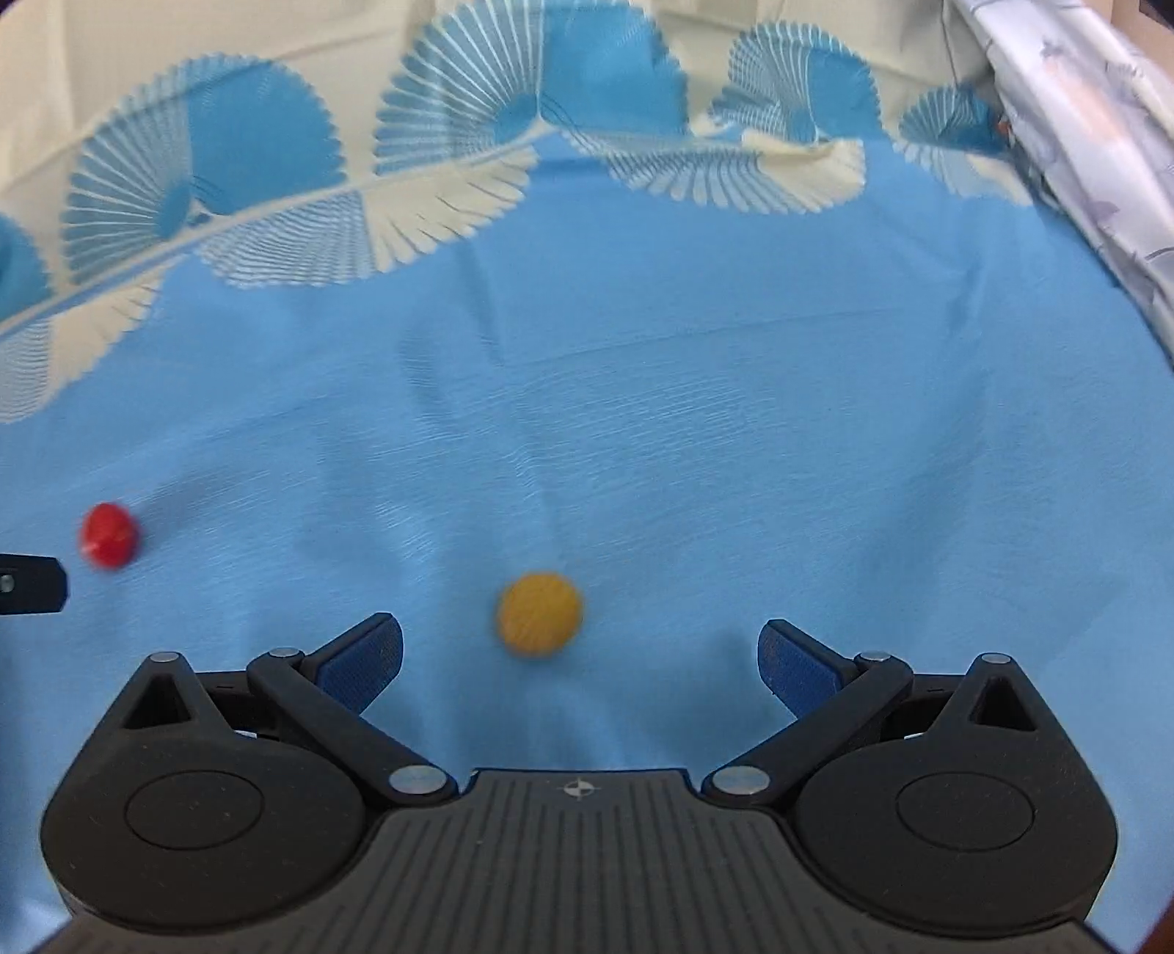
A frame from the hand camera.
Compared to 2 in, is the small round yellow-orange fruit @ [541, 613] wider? Nope.
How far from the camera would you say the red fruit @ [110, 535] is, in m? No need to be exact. Around 0.17 m.
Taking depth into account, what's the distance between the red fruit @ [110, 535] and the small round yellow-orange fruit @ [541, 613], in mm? Around 194 mm.
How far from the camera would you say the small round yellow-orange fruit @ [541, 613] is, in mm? Around 159 mm.
